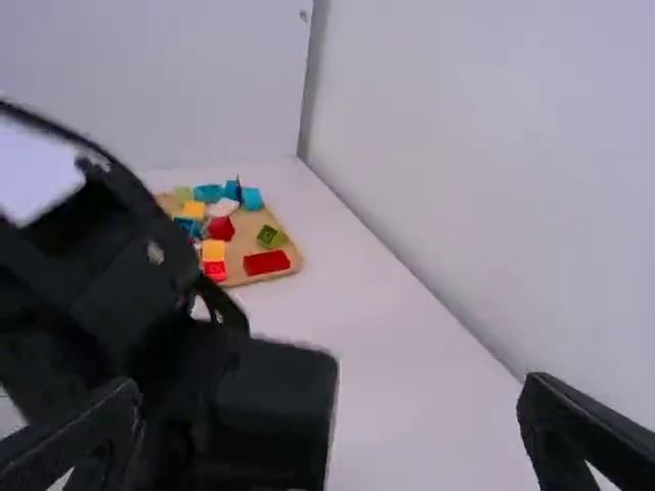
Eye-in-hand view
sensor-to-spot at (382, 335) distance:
55.4 cm.
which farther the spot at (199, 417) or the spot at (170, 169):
The spot at (170, 169).
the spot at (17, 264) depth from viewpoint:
12.2 cm.
